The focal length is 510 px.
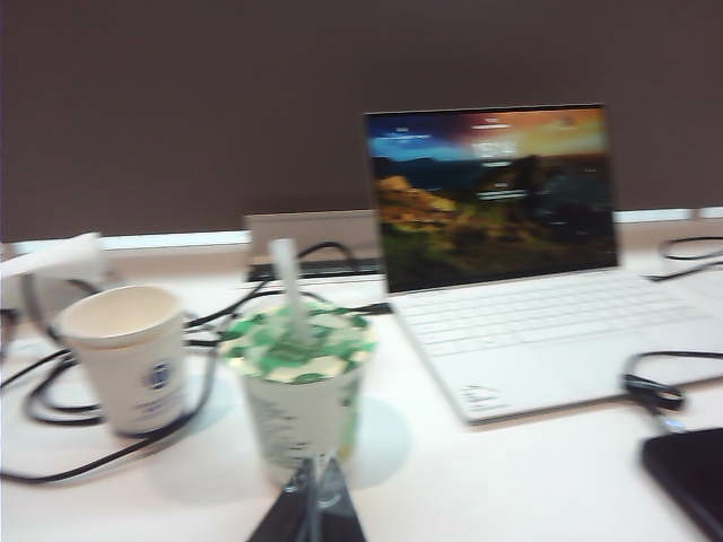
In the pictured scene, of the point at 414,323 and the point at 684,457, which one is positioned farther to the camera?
the point at 414,323

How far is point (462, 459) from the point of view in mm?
343

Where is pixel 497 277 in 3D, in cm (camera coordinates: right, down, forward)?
(14.4, 0.6, 58.4)

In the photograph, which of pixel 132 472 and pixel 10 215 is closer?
pixel 132 472

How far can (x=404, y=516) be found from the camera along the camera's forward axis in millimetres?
301

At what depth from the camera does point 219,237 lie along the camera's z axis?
0.72 metres

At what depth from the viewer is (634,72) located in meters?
0.70

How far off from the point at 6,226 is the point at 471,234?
0.59 metres

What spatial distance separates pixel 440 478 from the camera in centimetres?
32.8

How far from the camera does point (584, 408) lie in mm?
392

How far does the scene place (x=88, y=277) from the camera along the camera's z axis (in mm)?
530

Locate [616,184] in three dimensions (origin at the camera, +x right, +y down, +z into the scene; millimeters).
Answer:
(363, -130, 763)

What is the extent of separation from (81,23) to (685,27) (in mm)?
758

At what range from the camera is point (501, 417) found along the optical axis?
1.248ft

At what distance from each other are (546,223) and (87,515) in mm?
514

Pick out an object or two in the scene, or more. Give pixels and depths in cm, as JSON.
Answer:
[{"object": "plain paper cup", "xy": [124, 357], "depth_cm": 31.5}]

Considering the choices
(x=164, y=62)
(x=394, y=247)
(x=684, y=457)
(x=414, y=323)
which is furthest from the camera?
(x=164, y=62)

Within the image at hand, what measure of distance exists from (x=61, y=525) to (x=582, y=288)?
1.665 feet
